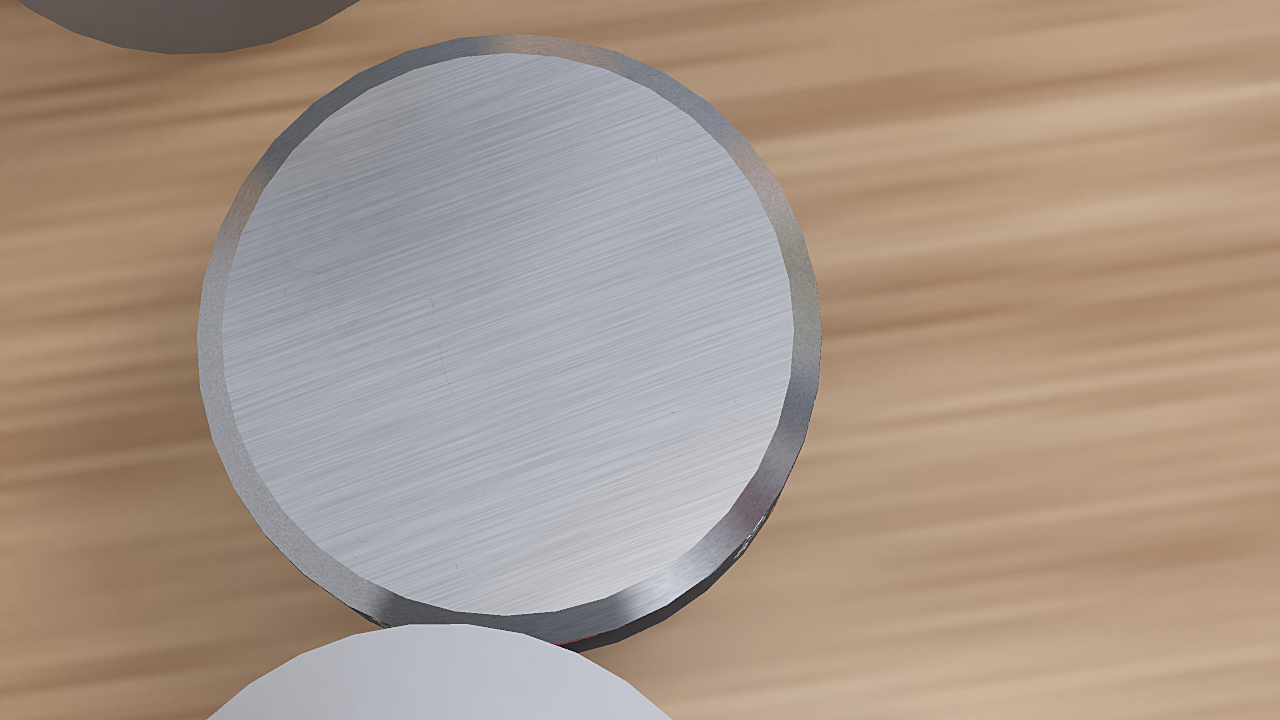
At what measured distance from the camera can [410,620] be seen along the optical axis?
0.345 m

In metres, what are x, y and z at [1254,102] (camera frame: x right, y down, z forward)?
(0.092, -0.039, 0.391)

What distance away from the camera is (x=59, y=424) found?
0.382m

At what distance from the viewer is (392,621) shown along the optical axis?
34.6cm

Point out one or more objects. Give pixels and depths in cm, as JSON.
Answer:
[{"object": "can", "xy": [511, 341], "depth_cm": 34.9}]

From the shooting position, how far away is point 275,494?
1.132 ft

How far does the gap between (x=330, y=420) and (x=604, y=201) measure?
1.86 inches

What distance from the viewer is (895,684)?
0.376m

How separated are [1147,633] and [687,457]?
79 millimetres

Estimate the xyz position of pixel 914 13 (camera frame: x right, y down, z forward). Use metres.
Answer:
(0.042, -0.052, 0.393)

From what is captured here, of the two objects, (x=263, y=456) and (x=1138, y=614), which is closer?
(x=263, y=456)

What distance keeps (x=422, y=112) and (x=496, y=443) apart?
47 millimetres

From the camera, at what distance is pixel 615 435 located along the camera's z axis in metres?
0.346

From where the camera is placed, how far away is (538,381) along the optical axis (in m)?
0.348

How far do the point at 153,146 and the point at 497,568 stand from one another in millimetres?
93

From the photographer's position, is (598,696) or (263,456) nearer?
(598,696)

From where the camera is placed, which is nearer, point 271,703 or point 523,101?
point 271,703

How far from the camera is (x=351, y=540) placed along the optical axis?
0.344 meters
